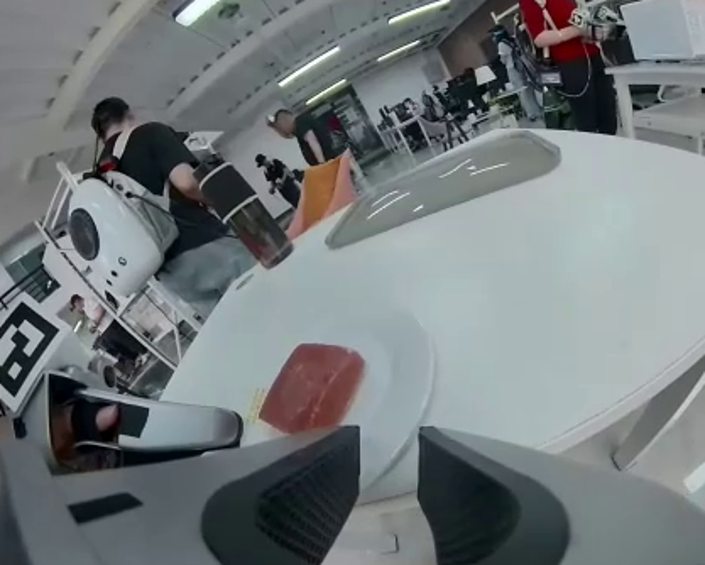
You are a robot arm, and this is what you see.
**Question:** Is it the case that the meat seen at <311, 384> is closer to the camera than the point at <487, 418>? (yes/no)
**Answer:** No.

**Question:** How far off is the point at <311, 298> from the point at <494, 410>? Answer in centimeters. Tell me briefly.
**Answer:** The point at <494, 410> and the point at <311, 298> are 24.6 centimeters apart.

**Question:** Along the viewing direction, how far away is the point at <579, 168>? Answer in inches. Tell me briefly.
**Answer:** The estimated depth of the point at <579, 168> from the camera is 8.1 inches.

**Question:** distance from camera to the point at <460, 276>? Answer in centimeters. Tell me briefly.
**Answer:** The range from the camera to the point at <460, 276> is 19.1 centimeters.

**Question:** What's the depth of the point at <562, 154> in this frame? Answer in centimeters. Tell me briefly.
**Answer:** In this image, the depth of the point at <562, 154> is roughly 24.4 centimeters.

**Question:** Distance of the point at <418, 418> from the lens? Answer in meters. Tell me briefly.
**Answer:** The point at <418, 418> is at a depth of 0.115 meters.

